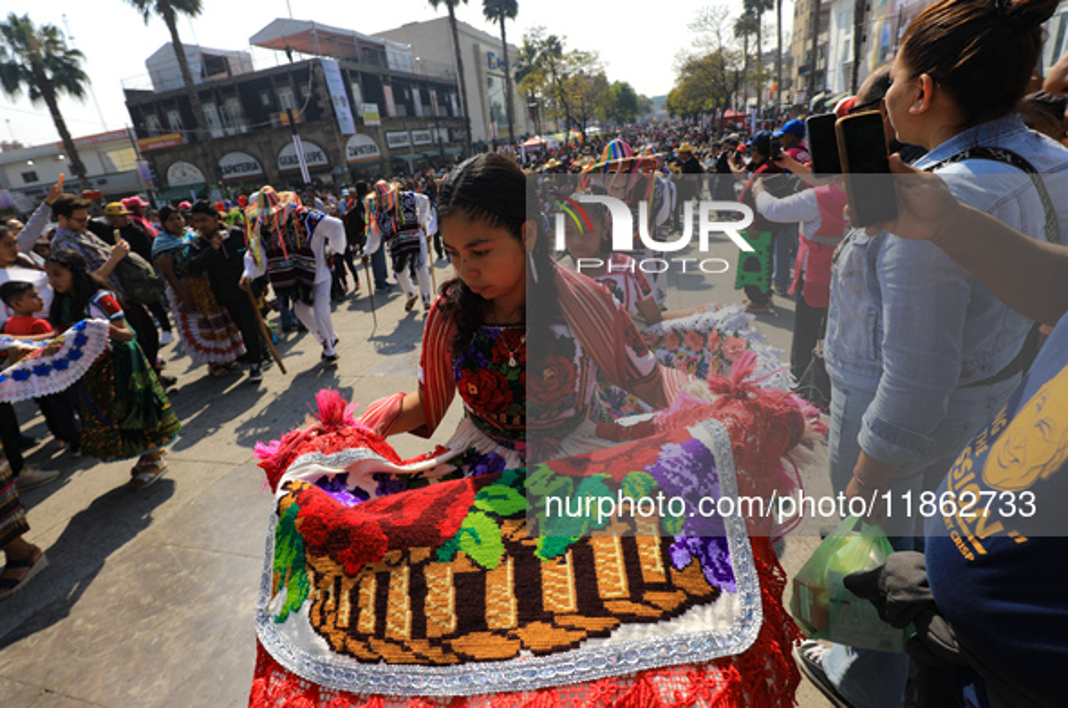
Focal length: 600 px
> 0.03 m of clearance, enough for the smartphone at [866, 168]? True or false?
false
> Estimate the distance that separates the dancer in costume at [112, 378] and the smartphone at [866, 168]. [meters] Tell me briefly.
Around 3.39 m.
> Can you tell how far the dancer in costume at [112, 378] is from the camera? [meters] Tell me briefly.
I'd say 3.01 m.
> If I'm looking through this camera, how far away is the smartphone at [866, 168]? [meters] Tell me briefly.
About 0.93 m.
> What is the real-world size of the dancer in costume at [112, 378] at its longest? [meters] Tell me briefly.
1.26 m or so.
